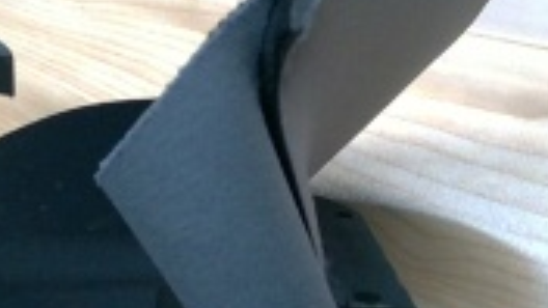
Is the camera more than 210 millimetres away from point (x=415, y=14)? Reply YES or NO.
NO

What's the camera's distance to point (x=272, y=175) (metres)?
0.070 metres

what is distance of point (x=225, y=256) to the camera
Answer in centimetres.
6.8 centimetres

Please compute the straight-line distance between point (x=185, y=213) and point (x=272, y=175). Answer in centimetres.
1.0 centimetres

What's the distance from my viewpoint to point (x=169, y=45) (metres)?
0.347 metres

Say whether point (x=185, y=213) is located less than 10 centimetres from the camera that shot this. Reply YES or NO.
YES

